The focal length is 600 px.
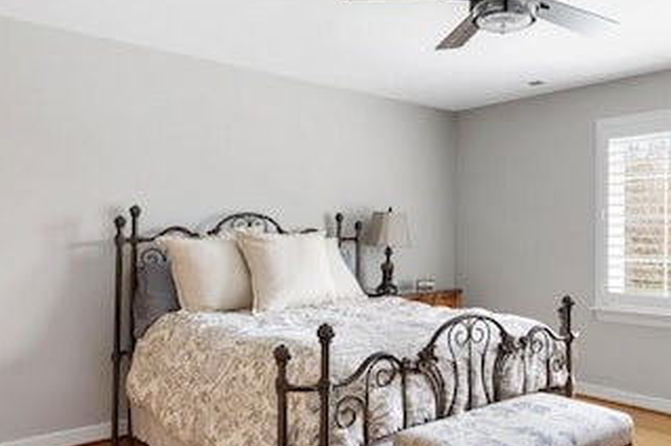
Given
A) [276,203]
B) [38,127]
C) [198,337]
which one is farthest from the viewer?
[276,203]

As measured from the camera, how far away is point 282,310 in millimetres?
3585

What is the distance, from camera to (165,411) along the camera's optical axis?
323 cm

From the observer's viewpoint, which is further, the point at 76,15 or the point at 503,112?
the point at 503,112

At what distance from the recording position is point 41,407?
147 inches

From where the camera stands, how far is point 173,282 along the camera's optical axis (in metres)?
3.81

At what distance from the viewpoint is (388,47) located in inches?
149

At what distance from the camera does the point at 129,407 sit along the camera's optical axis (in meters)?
3.91

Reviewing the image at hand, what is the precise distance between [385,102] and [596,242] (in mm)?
2123

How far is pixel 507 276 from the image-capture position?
4989 millimetres

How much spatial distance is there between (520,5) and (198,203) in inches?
104

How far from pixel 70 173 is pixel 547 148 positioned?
335 cm

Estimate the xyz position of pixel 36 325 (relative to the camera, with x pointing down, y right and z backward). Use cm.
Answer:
(60, -165, -376)

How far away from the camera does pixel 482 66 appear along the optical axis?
160 inches

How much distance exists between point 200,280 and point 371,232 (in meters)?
1.61

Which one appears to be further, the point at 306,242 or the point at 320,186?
the point at 320,186

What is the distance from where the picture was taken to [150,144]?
4.11 meters

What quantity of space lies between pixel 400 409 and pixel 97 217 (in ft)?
7.99

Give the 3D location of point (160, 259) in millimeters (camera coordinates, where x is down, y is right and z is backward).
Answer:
(247, -1047, -4013)

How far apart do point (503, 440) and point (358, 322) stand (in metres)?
1.34

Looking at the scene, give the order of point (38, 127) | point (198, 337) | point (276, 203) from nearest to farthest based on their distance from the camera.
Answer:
point (198, 337), point (38, 127), point (276, 203)

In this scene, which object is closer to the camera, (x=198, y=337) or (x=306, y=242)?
(x=198, y=337)

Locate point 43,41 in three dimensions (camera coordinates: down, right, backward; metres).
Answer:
(-1.00, -1.58, -3.83)
